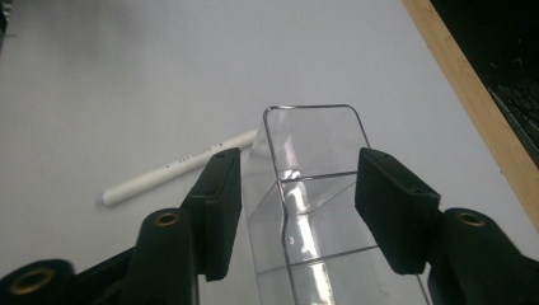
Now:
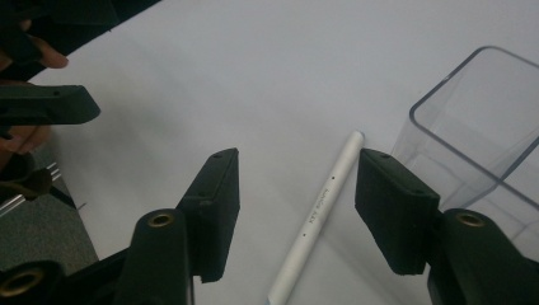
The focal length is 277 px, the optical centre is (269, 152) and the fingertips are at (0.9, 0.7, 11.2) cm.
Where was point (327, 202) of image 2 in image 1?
[203, 157]
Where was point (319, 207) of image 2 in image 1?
[194, 157]
